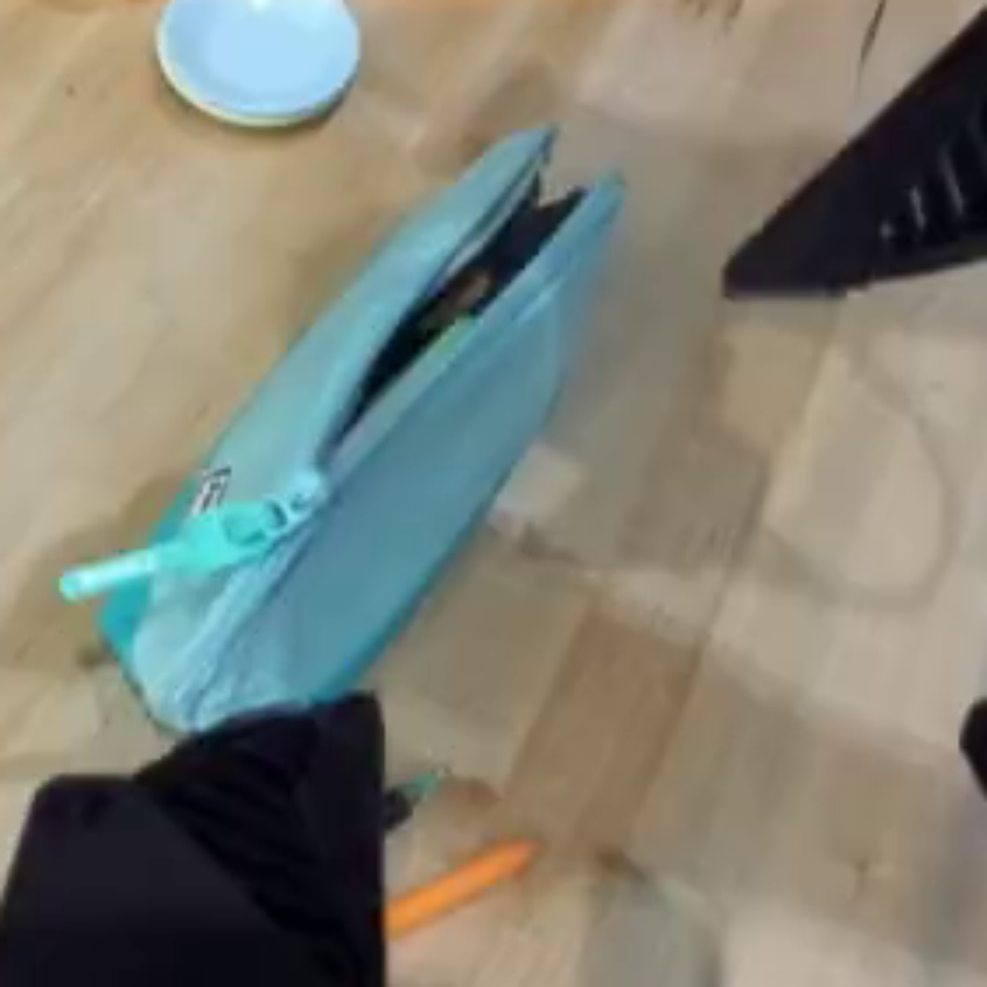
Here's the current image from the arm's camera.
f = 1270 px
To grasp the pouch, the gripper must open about 8.3cm.
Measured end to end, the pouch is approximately 21.9cm.
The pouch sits 35.6cm from the camera.
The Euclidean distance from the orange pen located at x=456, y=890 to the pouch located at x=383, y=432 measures 14.4cm.
